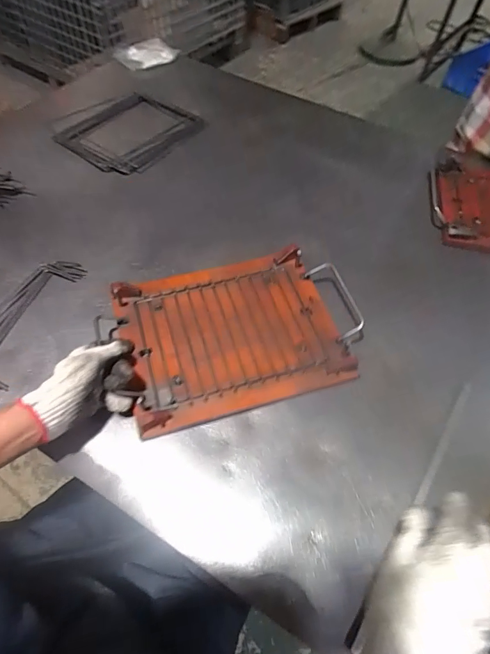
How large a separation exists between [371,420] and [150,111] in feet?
2.740

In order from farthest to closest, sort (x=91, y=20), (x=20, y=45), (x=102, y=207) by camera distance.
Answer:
(x=20, y=45), (x=91, y=20), (x=102, y=207)

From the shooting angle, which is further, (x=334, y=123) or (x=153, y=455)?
(x=334, y=123)

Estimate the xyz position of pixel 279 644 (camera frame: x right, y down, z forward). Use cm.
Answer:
(8.2, 78.0, 89.2)

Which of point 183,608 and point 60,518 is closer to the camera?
point 183,608

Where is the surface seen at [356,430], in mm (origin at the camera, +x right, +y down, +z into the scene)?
(143, 138, 498)

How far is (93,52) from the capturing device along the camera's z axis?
6.735ft

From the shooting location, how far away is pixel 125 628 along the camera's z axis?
383 millimetres

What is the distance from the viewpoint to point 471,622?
10.82 inches

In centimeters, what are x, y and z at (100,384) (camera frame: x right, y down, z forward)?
(-18.1, 7.5, 47.9)

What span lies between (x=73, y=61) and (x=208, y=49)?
0.786 metres

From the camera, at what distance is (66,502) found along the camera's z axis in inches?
22.10

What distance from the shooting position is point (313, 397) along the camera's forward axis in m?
0.523

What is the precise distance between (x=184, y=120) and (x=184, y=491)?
30.92 inches

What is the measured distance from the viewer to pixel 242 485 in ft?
1.525

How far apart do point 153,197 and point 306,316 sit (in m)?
0.398

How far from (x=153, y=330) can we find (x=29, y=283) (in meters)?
0.224

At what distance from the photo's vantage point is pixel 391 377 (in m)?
0.555

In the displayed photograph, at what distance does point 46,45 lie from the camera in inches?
86.40

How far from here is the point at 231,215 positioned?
2.638 feet

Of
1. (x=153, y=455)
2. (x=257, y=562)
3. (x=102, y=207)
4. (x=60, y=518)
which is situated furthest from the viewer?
(x=102, y=207)

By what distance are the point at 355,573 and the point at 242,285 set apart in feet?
1.358

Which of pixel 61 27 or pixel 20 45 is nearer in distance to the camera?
pixel 61 27
